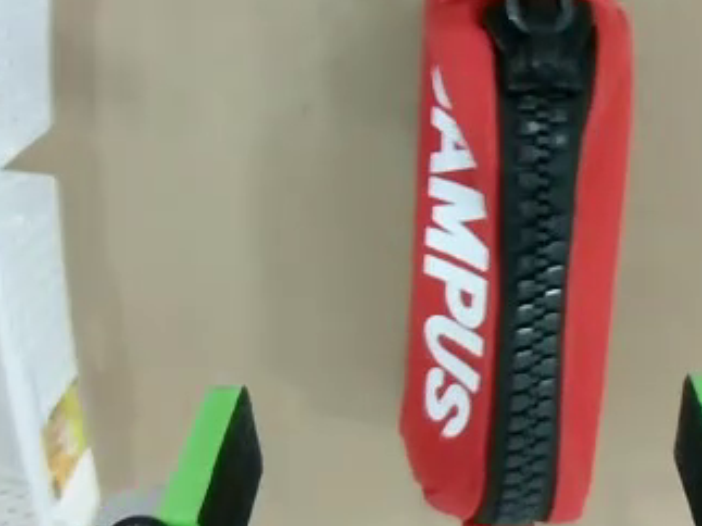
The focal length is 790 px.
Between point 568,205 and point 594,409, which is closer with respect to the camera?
point 568,205

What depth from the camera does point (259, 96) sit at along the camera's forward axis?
12.61 inches

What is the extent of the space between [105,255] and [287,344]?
9.5 cm

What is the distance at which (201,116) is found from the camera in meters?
0.328

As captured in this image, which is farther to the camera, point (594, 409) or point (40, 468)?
point (40, 468)

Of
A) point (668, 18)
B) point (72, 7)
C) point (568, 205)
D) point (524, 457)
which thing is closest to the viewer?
point (568, 205)

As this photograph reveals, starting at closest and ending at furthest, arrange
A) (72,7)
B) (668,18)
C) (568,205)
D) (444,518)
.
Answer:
(568,205) → (668,18) → (72,7) → (444,518)

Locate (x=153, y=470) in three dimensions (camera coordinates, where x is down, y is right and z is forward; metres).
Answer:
(0.113, -0.108, 0.409)

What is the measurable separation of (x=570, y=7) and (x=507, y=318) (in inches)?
3.73

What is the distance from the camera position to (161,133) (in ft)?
1.094

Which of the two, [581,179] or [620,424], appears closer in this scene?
[581,179]

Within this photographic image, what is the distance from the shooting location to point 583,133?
0.713ft

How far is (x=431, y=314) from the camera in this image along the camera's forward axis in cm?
31.5

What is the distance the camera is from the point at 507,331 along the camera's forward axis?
0.232m

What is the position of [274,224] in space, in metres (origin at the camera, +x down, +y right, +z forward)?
(-0.016, -0.033, 0.342)

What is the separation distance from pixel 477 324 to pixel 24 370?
18.7cm

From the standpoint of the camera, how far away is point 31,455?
12.73 inches

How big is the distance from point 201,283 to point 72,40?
0.405ft

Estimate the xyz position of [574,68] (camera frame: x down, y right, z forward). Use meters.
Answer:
(-0.056, 0.064, 0.215)

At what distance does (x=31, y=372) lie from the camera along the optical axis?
32.7cm

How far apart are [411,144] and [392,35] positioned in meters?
0.045

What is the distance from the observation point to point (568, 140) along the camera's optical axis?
0.216m

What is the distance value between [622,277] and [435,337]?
87 mm
